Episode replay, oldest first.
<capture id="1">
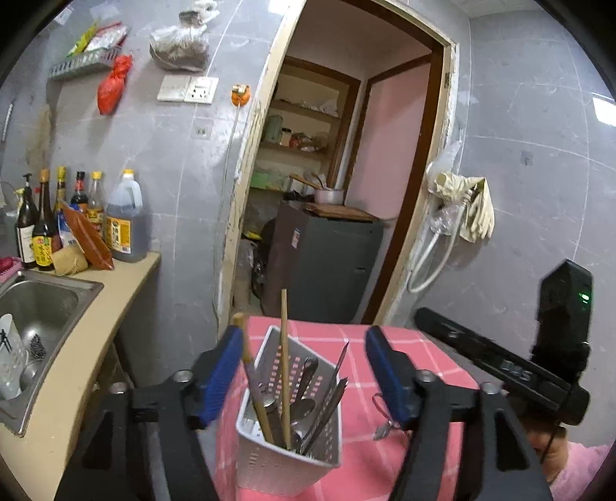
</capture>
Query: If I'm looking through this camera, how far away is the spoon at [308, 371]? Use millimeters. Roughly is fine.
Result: 218 mm
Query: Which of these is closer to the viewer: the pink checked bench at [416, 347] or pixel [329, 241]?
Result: the pink checked bench at [416, 347]
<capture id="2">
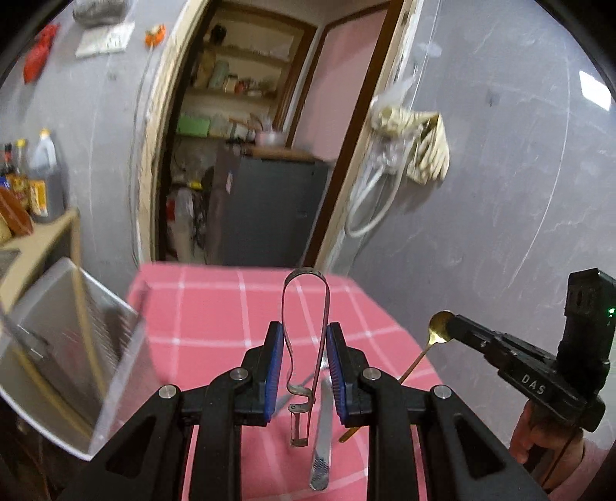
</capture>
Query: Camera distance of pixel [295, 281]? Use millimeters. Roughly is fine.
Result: 443 mm
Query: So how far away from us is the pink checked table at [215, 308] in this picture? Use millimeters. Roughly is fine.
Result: 339 mm
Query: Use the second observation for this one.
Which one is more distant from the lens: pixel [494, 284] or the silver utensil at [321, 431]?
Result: pixel [494, 284]
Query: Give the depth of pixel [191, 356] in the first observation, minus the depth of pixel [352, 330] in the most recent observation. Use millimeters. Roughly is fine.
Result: 435 mm
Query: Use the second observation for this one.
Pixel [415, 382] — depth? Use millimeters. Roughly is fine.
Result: 308 mm
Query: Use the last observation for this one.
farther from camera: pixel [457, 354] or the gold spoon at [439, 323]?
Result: pixel [457, 354]
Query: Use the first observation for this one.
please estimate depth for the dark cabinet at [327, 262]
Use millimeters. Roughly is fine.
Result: 1263 mm
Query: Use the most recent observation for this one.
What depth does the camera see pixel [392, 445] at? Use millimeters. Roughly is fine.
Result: 44 mm
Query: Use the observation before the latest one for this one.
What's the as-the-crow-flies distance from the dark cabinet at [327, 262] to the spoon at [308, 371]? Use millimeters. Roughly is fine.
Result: 1060 mm
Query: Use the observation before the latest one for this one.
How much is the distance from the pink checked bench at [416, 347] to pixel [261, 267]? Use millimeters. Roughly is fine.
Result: 1452 mm
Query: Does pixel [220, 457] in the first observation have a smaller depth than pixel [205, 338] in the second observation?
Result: yep
